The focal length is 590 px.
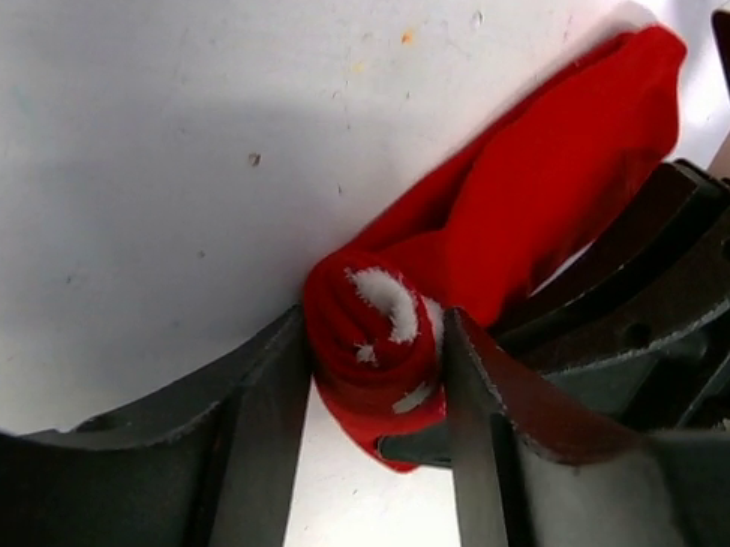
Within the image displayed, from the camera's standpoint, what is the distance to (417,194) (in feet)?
0.505

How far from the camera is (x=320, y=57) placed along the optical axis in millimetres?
118

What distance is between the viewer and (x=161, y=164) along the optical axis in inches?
4.34

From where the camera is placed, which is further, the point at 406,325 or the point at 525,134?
the point at 525,134

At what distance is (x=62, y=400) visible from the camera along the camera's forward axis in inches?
4.93

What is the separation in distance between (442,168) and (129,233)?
3.15 inches

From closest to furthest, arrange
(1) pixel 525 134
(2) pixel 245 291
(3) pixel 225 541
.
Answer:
1. (3) pixel 225 541
2. (2) pixel 245 291
3. (1) pixel 525 134

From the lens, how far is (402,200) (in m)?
0.153

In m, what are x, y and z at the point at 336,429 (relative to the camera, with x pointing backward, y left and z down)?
(-0.191, 0.009, 0.050)

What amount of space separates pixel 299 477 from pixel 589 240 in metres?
0.128

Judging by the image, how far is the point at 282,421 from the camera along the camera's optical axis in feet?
0.372

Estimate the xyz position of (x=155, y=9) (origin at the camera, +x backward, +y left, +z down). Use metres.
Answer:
(-0.095, 0.034, -0.043)

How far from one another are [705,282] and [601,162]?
0.054 meters

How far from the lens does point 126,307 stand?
0.123 m

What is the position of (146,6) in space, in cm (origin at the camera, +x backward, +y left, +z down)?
(-9.4, 3.5, -4.3)

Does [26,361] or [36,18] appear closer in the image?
[36,18]

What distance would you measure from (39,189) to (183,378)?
1.58 inches

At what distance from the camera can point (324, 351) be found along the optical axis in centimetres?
14.0

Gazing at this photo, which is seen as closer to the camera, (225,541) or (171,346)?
(225,541)

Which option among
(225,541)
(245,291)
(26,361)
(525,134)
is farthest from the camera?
(525,134)

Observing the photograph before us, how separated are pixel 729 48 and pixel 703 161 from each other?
0.111 metres

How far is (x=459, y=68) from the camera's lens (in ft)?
0.463

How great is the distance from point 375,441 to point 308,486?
0.038 m
